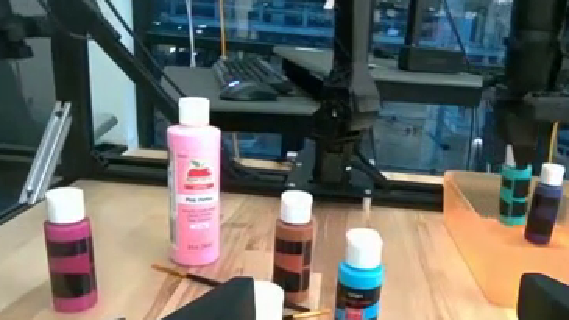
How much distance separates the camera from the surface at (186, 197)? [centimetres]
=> Around 49.8 centimetres
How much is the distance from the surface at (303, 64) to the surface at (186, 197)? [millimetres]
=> Around 829 millimetres
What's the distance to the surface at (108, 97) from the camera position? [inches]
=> Around 90.2 inches
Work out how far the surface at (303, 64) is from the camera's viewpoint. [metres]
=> Around 1.269 metres
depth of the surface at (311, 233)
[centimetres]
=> Around 44.7 centimetres
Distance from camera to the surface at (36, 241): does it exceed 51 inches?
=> No
